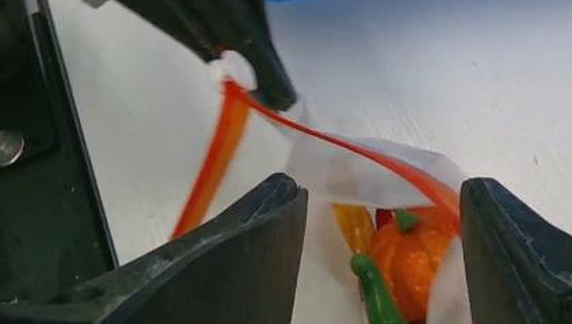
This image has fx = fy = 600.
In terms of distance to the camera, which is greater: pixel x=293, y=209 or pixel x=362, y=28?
Pixel x=362, y=28

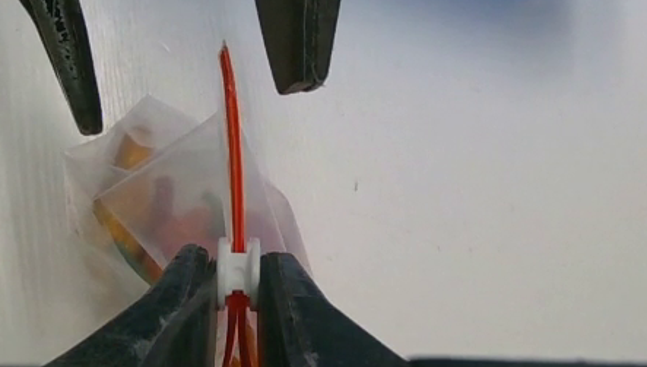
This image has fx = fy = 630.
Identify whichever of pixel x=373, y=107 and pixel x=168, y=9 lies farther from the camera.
Pixel x=373, y=107

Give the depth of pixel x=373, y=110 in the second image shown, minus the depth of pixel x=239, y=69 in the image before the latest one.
0.20 metres

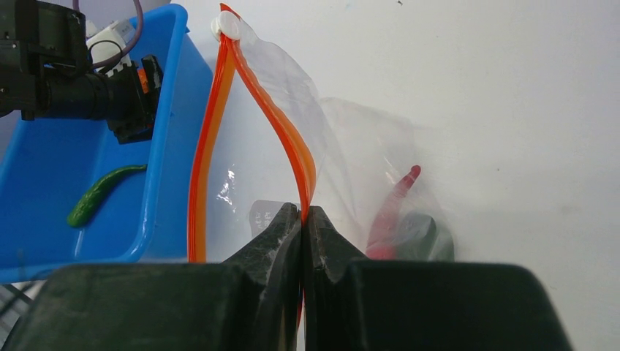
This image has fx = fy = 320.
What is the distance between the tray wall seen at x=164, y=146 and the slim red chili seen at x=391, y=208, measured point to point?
0.28 metres

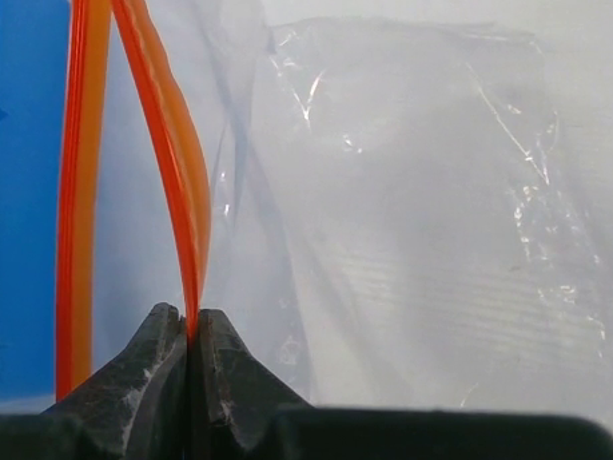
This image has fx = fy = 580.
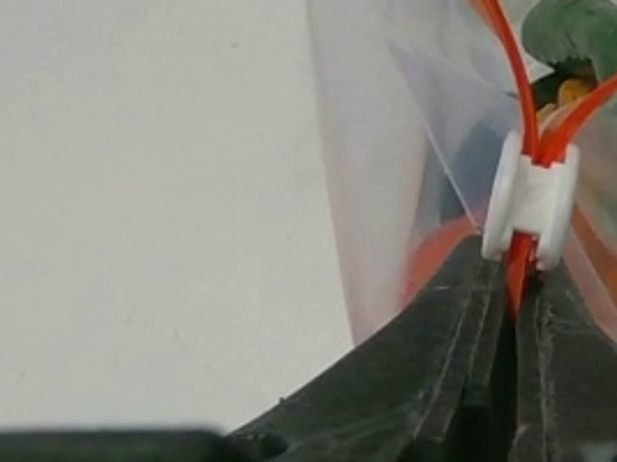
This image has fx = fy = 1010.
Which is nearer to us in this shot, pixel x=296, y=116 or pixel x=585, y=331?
Pixel x=585, y=331

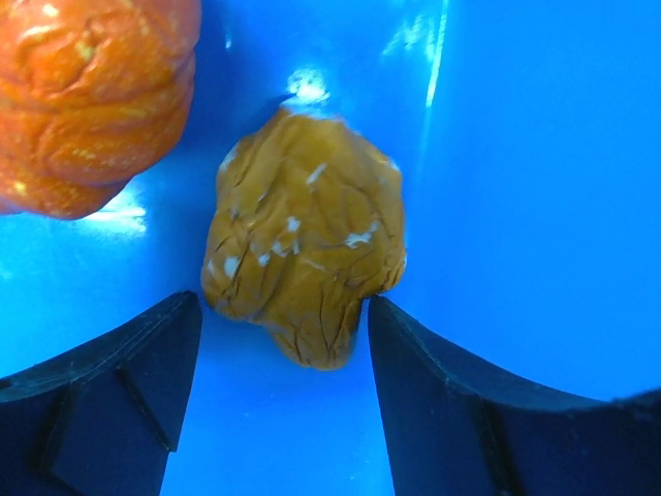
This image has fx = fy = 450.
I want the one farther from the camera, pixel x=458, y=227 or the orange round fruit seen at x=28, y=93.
Pixel x=458, y=227

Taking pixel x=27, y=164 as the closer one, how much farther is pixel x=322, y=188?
0.04 metres

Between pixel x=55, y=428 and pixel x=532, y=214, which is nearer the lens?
Pixel x=55, y=428

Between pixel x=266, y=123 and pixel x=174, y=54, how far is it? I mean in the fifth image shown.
0.08 metres

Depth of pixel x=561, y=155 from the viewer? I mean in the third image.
0.33 metres

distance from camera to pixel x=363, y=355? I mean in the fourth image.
0.34 metres

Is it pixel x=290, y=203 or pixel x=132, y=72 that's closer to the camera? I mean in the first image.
Pixel x=290, y=203

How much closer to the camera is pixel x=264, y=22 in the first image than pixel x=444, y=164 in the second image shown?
0.20 metres

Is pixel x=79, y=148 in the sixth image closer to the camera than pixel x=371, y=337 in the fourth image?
Yes

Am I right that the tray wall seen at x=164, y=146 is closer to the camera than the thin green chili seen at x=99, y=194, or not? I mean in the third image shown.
Yes

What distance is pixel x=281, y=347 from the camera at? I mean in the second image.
0.09 metres

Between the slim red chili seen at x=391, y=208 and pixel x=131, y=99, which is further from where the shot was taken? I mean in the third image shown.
Pixel x=131, y=99

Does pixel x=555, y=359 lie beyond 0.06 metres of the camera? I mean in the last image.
Yes

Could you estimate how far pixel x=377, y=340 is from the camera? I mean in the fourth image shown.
0.33 metres

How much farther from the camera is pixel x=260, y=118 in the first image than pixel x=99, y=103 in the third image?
0.08 metres

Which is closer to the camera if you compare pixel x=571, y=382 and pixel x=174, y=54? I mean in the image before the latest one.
Pixel x=571, y=382

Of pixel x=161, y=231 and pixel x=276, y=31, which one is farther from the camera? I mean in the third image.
Pixel x=276, y=31

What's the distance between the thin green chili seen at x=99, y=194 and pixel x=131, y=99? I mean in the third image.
0.20 metres

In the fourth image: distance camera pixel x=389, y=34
0.38 metres

